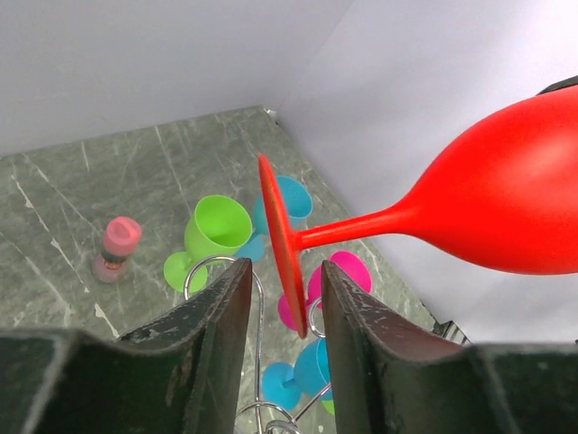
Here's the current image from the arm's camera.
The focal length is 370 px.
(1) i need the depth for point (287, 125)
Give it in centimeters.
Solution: 101
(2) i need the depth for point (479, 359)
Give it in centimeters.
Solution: 3
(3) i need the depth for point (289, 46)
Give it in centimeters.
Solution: 81
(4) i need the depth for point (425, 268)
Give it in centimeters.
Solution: 90
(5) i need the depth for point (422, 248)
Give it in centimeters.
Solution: 89
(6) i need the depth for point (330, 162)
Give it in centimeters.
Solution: 96
